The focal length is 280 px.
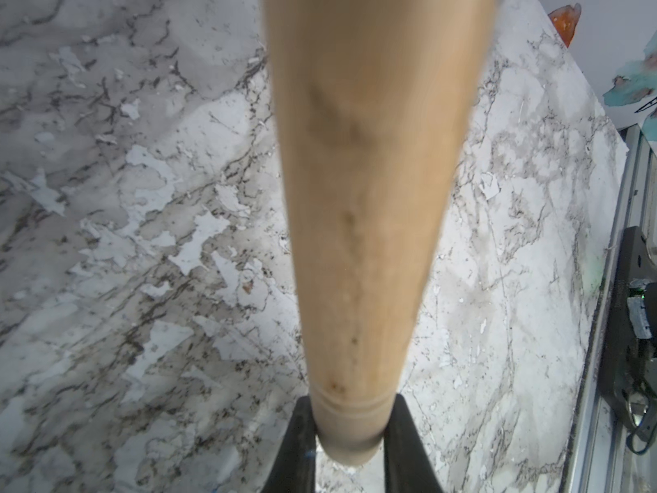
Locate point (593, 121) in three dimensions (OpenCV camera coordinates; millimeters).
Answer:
(323, -142, 324)

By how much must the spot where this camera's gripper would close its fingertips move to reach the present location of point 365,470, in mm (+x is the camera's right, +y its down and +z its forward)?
(13, 43, 29)

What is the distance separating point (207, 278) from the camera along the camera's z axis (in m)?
0.114

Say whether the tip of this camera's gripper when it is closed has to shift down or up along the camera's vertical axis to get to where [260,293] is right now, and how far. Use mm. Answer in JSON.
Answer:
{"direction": "up", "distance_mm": 33}

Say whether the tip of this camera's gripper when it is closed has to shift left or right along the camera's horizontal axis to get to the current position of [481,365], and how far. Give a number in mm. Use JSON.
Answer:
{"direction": "right", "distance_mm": 90}

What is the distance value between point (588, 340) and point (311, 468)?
26.8 centimetres

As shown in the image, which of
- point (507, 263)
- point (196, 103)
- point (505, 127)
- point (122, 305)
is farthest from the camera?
point (505, 127)

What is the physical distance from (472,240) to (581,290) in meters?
0.138

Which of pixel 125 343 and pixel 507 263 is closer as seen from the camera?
pixel 125 343

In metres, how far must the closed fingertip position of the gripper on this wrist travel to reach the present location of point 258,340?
0.043

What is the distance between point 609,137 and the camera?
1.098 feet

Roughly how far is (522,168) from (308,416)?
25.5 cm

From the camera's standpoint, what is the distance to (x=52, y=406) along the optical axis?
0.292 ft

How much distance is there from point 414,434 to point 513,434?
14.0 centimetres

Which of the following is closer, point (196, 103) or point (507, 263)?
point (196, 103)

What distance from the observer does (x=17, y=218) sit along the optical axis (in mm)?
95

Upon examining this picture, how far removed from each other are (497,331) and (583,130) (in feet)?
0.924

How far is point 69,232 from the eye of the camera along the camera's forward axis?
0.100 metres

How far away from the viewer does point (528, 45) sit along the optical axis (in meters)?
0.288

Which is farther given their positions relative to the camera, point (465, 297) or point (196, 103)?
point (465, 297)

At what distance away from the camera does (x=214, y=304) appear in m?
0.113

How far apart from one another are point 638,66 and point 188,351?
0.592m

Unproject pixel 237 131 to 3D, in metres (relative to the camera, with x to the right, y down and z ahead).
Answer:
(-0.042, -0.050, 0.133)

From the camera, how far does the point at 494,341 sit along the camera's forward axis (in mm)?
175

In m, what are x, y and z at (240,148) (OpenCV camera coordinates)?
(-0.041, -0.042, 0.132)

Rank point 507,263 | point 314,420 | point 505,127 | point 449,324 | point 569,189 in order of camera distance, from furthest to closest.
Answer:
point 569,189, point 505,127, point 507,263, point 449,324, point 314,420

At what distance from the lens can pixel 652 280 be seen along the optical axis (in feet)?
0.891
